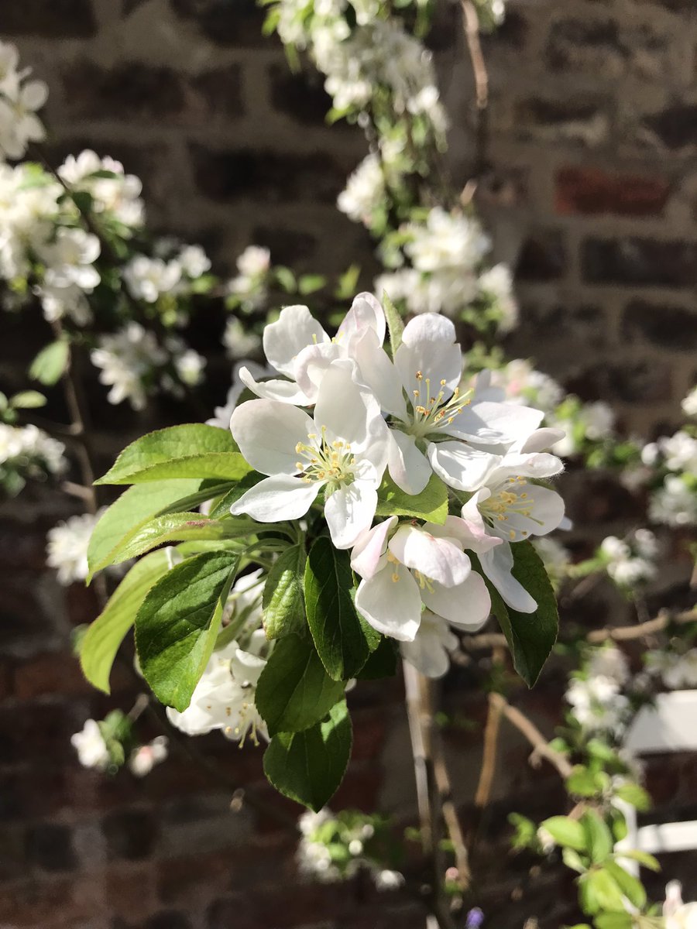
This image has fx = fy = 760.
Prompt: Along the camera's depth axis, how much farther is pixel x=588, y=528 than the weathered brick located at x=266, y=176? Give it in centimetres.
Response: 18.6cm

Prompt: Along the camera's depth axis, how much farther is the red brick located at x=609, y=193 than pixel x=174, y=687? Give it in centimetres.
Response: 67.6cm

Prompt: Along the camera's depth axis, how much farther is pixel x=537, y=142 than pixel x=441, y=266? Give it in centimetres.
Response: 15.1cm

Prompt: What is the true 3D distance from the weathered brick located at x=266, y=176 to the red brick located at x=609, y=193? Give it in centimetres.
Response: 51.3cm

